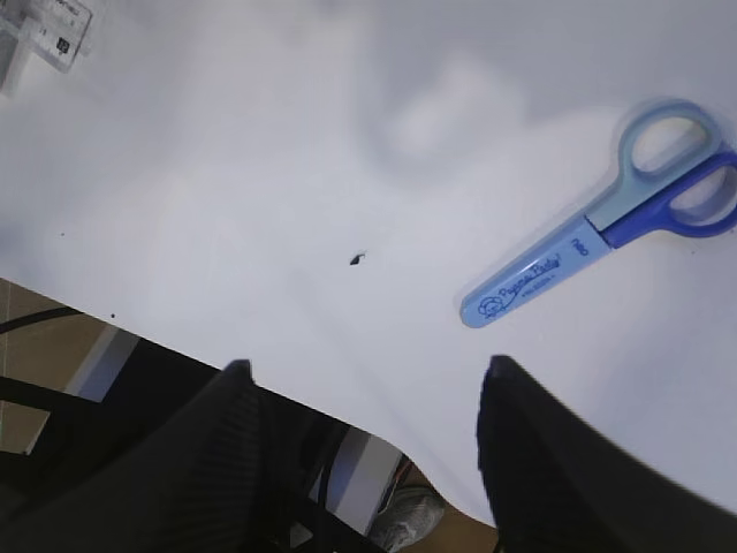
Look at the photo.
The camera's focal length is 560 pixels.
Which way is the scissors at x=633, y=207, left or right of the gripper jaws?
Right.
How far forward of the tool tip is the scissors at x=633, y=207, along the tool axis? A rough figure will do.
Approximately 10 cm.
